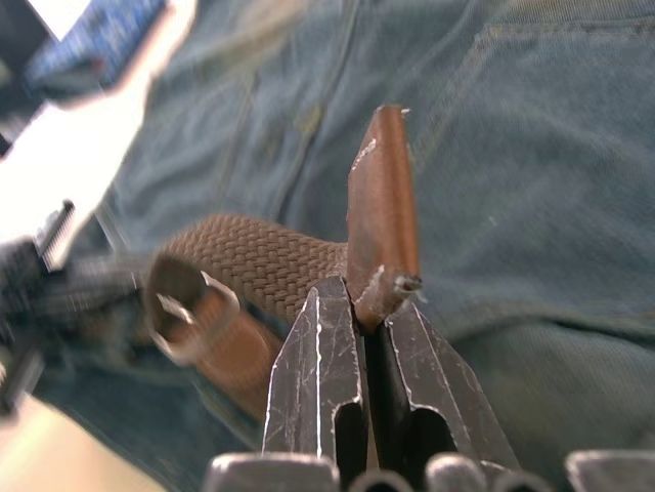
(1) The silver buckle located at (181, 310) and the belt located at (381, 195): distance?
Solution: 14.6 centimeters
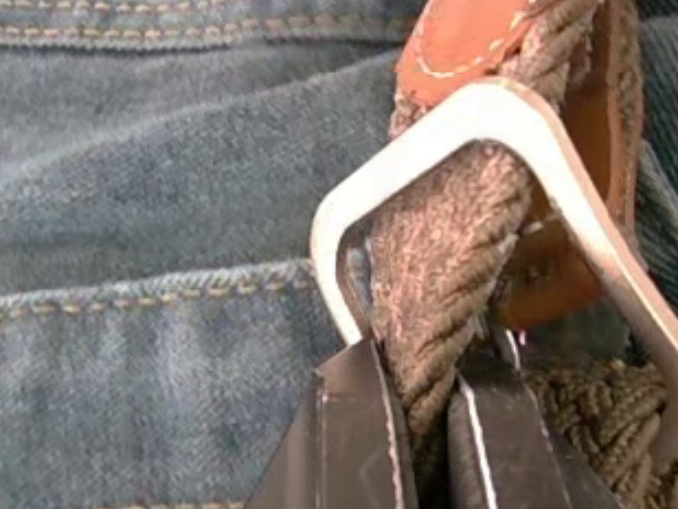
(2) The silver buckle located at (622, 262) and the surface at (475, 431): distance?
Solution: 2.2 centimeters
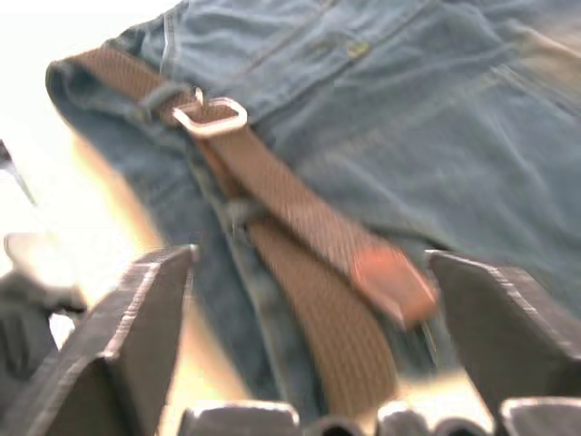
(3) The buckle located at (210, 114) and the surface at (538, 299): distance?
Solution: 21.3 centimeters
